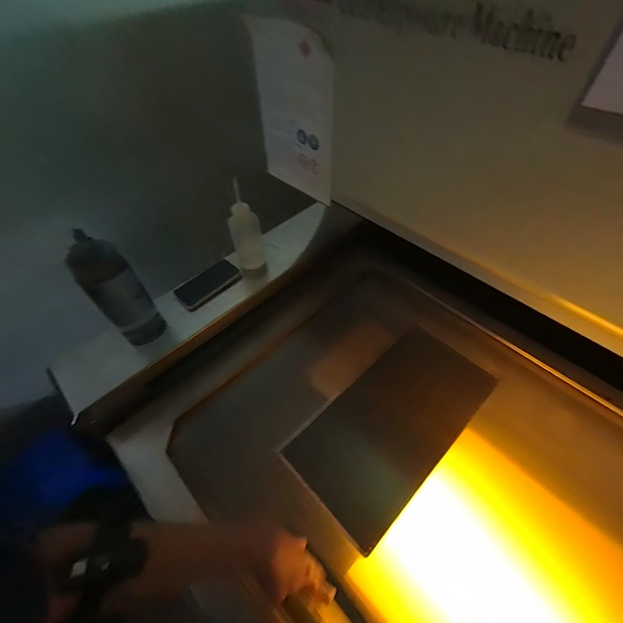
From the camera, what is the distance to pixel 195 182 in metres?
0.683

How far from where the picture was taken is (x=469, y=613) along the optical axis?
75.5 cm

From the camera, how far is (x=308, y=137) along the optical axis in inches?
23.83

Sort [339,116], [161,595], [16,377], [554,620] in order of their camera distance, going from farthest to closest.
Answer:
1. [16,377]
2. [554,620]
3. [339,116]
4. [161,595]

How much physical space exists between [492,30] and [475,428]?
936mm

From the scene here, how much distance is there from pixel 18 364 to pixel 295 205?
0.916 meters

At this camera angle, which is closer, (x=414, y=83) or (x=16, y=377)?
(x=414, y=83)

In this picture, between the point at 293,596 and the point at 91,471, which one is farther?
the point at 91,471

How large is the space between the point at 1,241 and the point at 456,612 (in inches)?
49.26

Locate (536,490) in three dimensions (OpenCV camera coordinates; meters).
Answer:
(0.568, 0.453, 0.808)

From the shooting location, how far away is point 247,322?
2.665 feet

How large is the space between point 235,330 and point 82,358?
324 mm

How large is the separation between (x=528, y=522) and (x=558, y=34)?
38.17 inches

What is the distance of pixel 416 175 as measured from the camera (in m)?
0.613

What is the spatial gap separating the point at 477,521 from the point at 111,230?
112.0 cm

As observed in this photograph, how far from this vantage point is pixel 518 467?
2.795 feet

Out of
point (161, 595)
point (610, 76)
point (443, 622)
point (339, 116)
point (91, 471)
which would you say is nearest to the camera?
point (610, 76)

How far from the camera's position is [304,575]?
44.2cm

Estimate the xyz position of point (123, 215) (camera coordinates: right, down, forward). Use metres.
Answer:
(-0.351, -0.178, 0.597)

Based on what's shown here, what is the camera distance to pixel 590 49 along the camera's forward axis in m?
0.296

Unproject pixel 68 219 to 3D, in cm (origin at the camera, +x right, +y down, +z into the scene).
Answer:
(-43.7, -16.5, 57.6)

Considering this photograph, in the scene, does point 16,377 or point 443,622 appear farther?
point 16,377

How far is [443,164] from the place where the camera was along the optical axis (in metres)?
0.600
